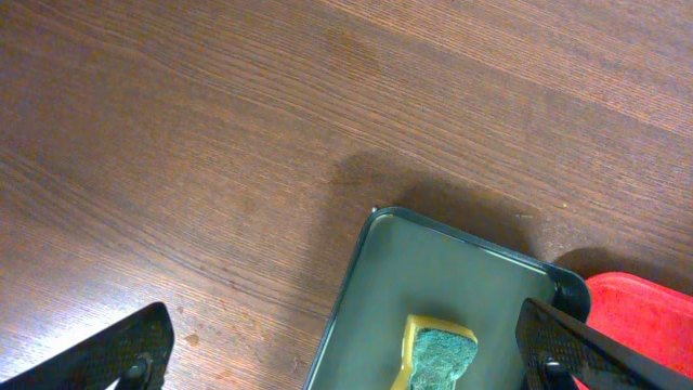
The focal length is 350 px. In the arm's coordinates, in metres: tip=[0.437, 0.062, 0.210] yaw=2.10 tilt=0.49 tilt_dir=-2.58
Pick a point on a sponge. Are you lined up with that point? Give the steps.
Sponge: pixel (439, 342)
Where the gripper would land: (349, 242)
Offset right in the picture ≈ 0.073 m
Offset up in the picture ≈ -0.076 m
Picture right, in the arm's axes = (cos(yaw), sin(yaw)) = (cos(2.10), sin(2.10)) = (-0.505, 0.863)
Picture up, in the arm's axes = (-sin(yaw), cos(yaw)) = (-0.863, -0.505)
Move = offset right · picture right + offset up · picture up = 0.073 · (-0.505, 0.863) + (-0.076) · (-0.863, -0.505) = (0.029, 0.101) m
New position = tip + move = (0.437, 0.062) + (0.029, 0.101) = (0.466, 0.163) m
Distance to move = √(0.029² + 0.101²) = 0.105 m
Lined up (within 0.02 m)? 0.105 ≥ 0.02, so no
